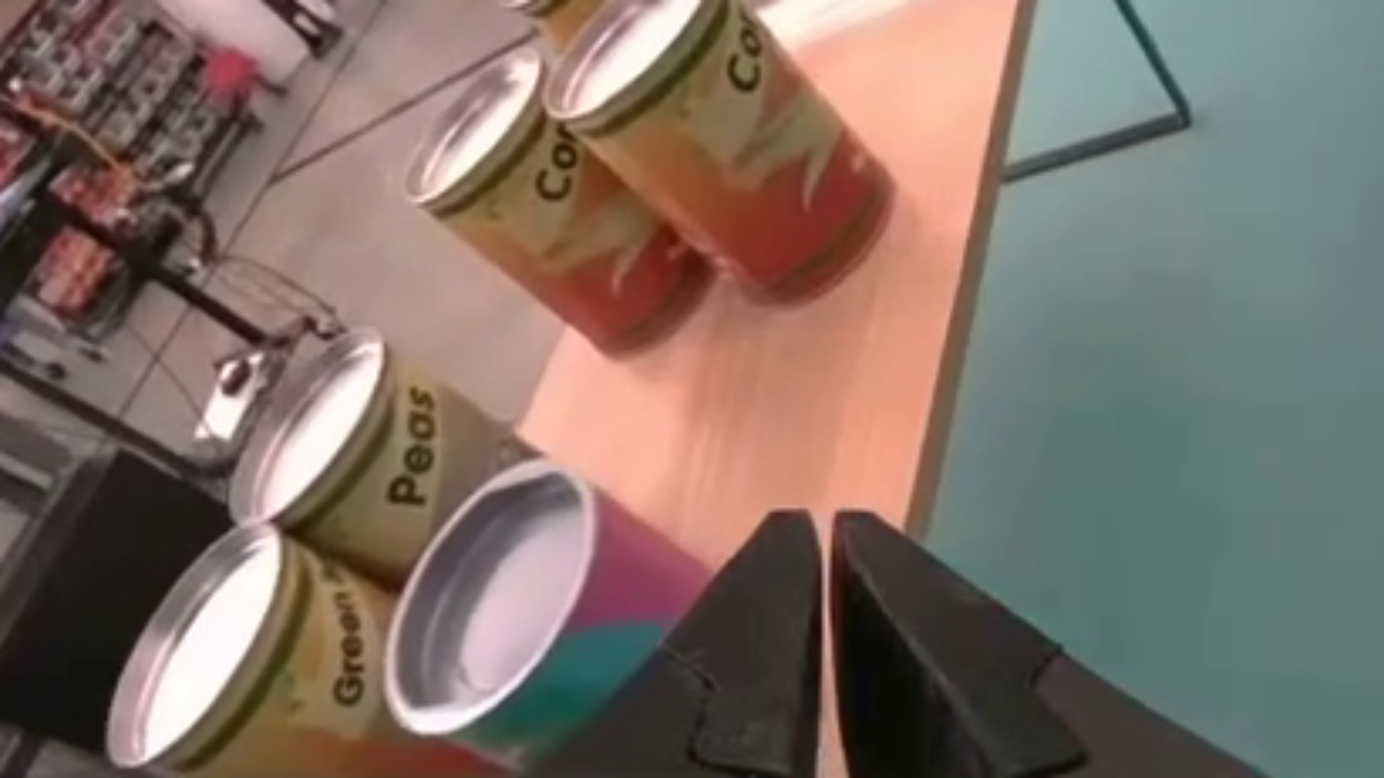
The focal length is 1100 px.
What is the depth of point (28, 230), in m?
2.970
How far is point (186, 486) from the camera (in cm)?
242.1
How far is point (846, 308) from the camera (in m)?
0.348
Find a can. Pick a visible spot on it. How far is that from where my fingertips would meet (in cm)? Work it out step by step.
Where the fingertips would meet: at (825, 558), depth ≈ 11.0 cm
Can: at (688, 99), depth ≈ 31.4 cm
Ahead = object depth - fingertip depth = 31.4 - 11.0 = 20.4 cm
Right of the fingertips ≈ -2.0 cm
Down from the fingertips ≈ -9.6 cm
Total distance = √(ahead² + right² + down²) = √(20.4² + (-2.0)² + (-9.6)²) = 22.6 cm
